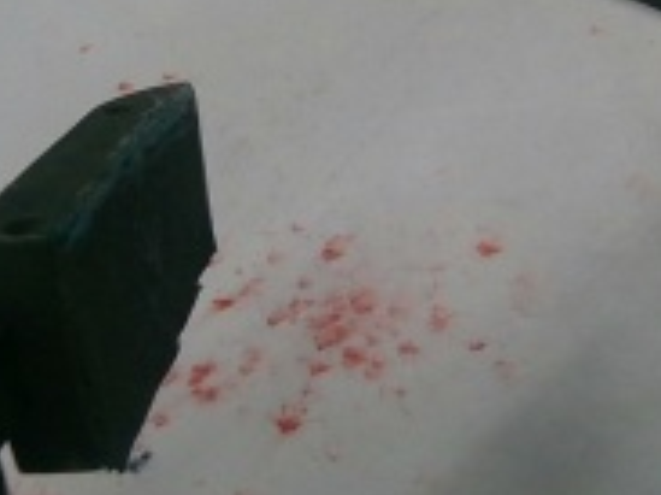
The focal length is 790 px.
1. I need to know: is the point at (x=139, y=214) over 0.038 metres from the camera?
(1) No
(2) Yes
2
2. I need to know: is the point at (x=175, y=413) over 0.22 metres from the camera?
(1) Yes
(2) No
2
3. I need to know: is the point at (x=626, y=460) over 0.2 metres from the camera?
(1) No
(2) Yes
1
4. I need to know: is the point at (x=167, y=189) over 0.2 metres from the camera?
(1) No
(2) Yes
1
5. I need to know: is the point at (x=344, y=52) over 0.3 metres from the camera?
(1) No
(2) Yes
1
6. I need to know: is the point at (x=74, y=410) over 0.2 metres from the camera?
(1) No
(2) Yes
1
